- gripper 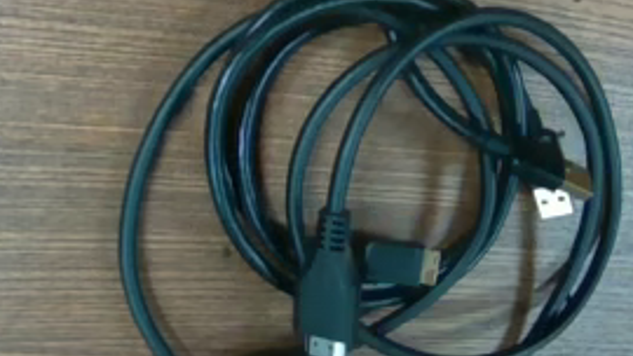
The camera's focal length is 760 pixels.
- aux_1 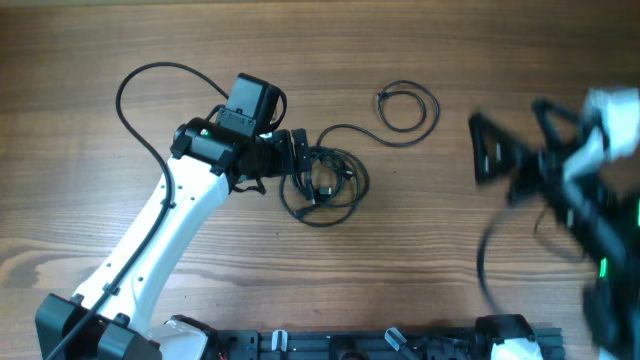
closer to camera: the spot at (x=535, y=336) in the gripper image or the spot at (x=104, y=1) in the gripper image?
spot at (x=104, y=1) in the gripper image
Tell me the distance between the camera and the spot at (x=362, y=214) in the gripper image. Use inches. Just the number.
10.5
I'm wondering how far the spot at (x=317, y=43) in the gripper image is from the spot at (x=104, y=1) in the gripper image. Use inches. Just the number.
2.7
